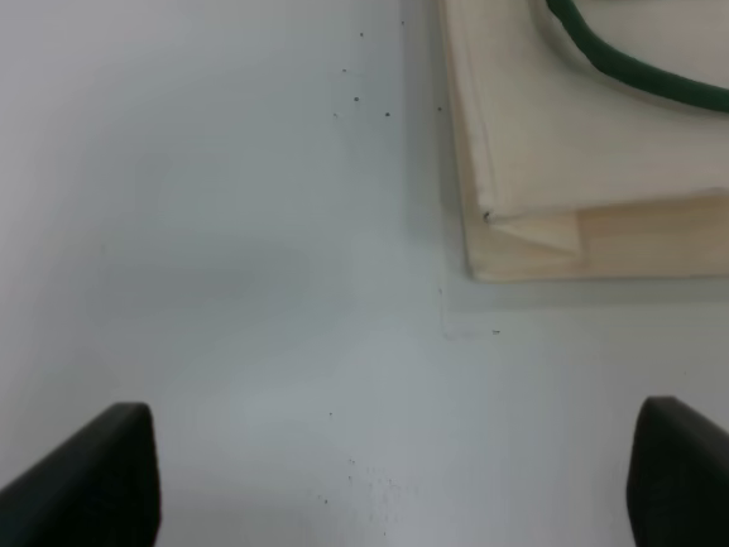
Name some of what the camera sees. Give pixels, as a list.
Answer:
- bag (569, 149)

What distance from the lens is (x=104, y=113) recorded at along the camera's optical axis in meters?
0.465

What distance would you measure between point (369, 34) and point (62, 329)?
267 millimetres

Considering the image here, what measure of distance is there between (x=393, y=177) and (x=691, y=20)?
0.729 ft

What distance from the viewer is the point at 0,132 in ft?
1.501

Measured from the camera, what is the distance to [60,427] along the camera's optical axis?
0.359 meters

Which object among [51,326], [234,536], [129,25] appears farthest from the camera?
[129,25]

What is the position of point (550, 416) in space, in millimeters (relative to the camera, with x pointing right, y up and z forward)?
(87, -67, 361)

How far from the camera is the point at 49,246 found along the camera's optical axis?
16.27 inches

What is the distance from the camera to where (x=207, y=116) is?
46.4cm

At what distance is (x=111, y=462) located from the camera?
104mm

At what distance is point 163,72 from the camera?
1.590ft

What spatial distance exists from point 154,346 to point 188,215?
0.266 ft

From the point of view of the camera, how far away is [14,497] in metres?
0.093

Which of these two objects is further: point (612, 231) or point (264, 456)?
point (612, 231)

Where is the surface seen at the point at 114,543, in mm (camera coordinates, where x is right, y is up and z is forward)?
(-34, -37, 106)

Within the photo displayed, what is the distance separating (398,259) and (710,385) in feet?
0.540
